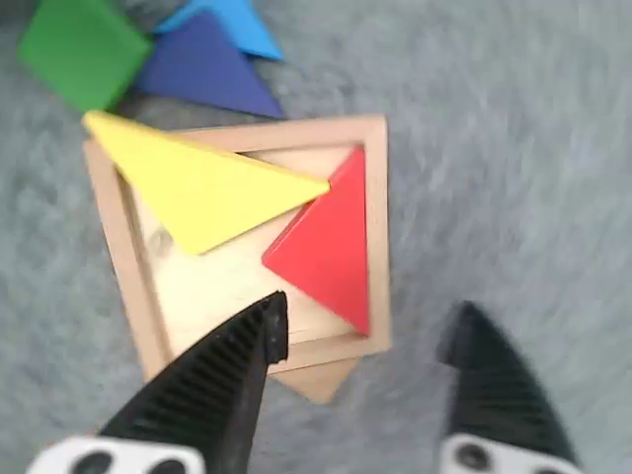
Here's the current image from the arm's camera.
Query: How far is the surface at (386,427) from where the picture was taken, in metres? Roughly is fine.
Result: 0.27 m
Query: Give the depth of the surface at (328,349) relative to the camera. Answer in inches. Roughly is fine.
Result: 9 in
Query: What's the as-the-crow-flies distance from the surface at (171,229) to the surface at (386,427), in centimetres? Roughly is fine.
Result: 17 cm
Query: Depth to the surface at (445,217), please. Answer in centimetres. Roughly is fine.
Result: 22 cm
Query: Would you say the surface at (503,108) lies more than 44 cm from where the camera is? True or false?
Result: false
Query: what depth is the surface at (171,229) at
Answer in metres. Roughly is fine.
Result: 0.19 m
